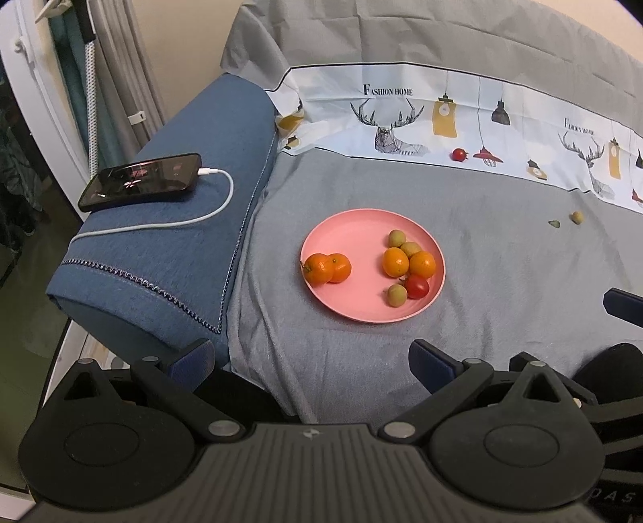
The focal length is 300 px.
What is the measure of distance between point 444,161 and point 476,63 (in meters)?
0.303

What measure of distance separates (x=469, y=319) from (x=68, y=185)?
3.904ft

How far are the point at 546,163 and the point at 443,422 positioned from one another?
0.818m

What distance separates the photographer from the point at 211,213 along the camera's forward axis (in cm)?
29.6

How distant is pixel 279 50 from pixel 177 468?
2.428 feet

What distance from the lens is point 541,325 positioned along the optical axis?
1.079 feet

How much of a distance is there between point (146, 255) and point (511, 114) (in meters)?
0.856

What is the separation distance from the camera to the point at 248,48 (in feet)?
1.841

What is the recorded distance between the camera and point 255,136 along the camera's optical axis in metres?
0.492

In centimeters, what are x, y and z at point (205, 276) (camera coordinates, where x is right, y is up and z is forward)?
(-11.8, -0.8, 31.3)

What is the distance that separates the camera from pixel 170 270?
0.872ft

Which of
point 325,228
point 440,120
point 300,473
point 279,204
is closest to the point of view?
point 300,473

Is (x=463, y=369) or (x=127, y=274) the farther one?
(x=127, y=274)

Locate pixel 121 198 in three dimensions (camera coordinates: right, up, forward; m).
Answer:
(-0.219, 0.079, 0.283)

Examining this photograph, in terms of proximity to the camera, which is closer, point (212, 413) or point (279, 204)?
point (212, 413)

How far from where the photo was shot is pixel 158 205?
29.2cm

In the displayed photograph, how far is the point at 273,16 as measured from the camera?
1.674 feet

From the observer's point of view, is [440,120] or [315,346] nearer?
[315,346]

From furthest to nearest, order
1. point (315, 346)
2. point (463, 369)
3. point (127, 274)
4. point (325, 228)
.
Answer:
point (325, 228) > point (315, 346) > point (127, 274) > point (463, 369)

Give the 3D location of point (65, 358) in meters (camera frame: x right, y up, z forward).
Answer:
(-0.846, -0.306, 0.720)

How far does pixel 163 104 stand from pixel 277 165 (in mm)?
672

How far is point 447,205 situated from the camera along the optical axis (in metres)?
0.491

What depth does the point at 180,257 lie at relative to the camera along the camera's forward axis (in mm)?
280
